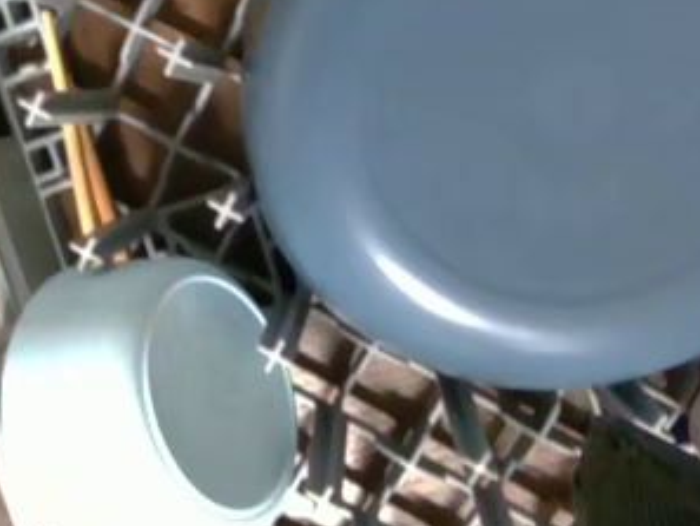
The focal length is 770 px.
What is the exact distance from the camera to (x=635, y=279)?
0.822ft

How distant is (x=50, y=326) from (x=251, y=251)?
116 millimetres

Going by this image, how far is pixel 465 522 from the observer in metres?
0.36

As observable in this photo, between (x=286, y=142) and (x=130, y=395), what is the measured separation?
0.09 m

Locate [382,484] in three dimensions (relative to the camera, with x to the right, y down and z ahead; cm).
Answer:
(1.2, 9.8, 35.9)

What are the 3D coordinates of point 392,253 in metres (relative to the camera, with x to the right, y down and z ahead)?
(0.012, -0.003, 0.247)

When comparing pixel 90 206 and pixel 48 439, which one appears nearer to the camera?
pixel 48 439

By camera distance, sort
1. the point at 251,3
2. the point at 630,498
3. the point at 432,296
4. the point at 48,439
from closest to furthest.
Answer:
the point at 630,498
the point at 48,439
the point at 432,296
the point at 251,3

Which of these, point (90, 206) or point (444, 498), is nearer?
point (90, 206)

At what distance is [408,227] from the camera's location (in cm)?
24.4

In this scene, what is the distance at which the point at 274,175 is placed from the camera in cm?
25.1

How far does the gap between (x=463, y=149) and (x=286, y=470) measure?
0.13m

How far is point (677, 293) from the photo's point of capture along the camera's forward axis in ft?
0.83

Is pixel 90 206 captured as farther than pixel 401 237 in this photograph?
Yes

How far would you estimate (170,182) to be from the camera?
1.080ft

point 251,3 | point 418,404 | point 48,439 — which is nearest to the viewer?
point 48,439

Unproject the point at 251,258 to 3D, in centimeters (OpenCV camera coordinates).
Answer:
(-4.4, -0.2, 33.4)

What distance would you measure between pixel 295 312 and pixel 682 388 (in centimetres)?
15.3

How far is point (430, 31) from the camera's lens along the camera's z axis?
231mm

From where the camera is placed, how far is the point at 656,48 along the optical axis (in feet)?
0.77

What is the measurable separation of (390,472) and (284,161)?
6.82 inches

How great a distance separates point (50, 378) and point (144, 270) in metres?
0.05

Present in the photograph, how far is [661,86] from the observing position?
23.7 centimetres
